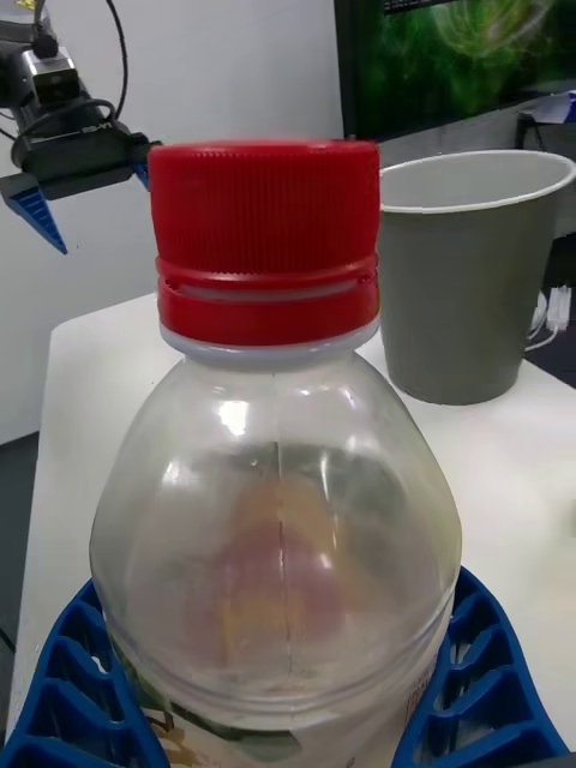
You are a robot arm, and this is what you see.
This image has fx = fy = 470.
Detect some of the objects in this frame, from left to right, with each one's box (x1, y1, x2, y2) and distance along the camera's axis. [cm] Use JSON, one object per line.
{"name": "monitor", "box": [335, 0, 576, 140], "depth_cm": 142.9}
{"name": "gray cup", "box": [378, 150, 576, 404], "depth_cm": 40.9}

